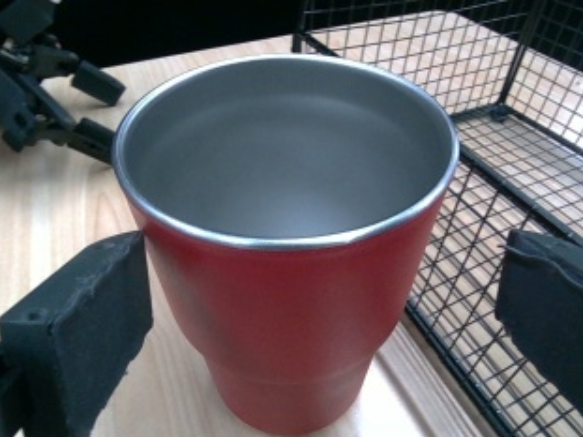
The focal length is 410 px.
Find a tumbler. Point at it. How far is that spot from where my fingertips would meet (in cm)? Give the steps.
Where the fingertips would meet: at (321, 256), depth ≈ 11.2 cm
Tumbler: at (287, 282), depth ≈ 8.2 cm
Ahead = object depth - fingertip depth = 8.2 - 11.2 = -3.0 cm
Right of the fingertips ≈ -0.9 cm
Down from the fingertips ≈ 0.3 cm
Distance = sqrt(ahead^2 + right^2 + down^2) = sqrt((-3.0)^2 + (-0.9)^2 + 0.3^2) = 3.1 cm
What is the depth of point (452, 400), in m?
0.182
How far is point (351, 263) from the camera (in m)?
0.081
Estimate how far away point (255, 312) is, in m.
0.089
